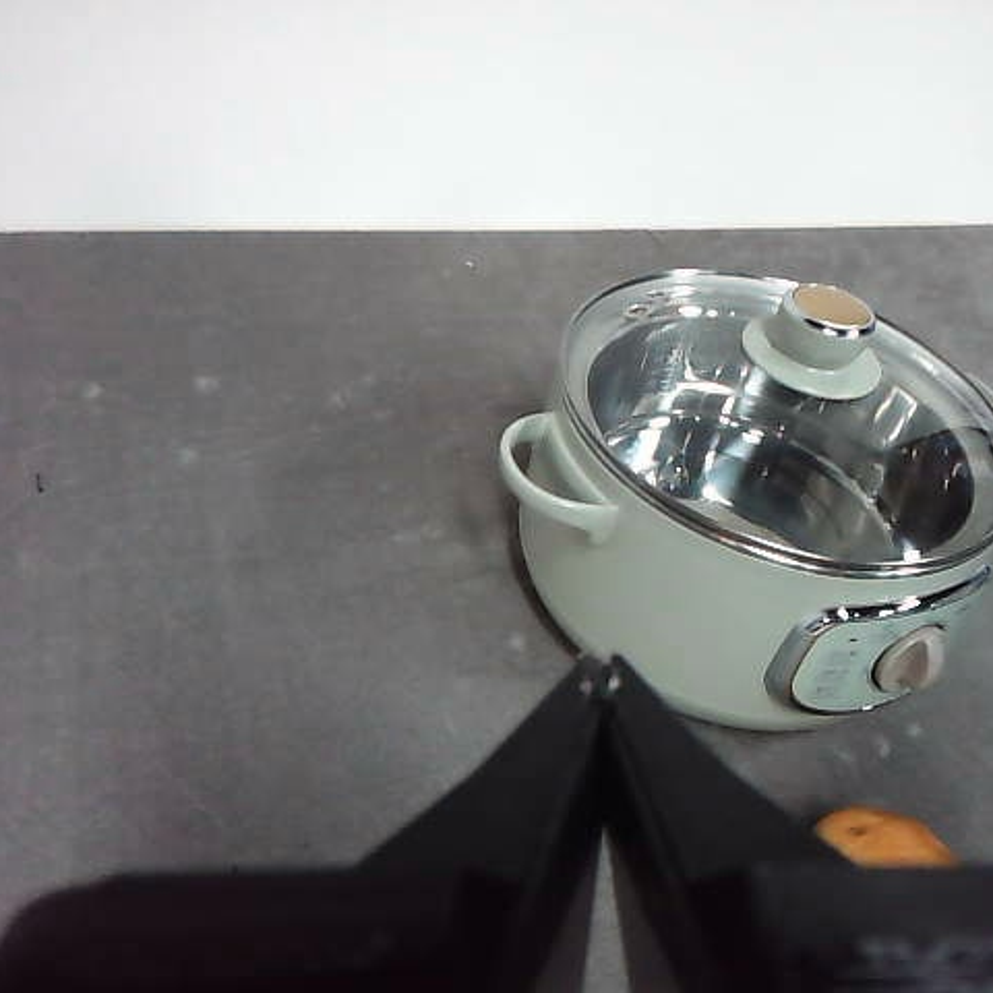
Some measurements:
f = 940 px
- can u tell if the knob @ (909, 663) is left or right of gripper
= right
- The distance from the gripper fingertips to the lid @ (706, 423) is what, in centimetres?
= 44.4
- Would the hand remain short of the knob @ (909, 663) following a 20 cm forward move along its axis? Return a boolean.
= True
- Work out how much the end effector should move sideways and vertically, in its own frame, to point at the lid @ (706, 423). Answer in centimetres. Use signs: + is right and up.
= [6.4, -8.4]
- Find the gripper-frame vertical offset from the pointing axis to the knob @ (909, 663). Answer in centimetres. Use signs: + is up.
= -14.8
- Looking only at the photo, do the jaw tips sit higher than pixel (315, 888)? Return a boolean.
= True
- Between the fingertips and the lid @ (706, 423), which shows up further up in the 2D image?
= The lid @ (706, 423)
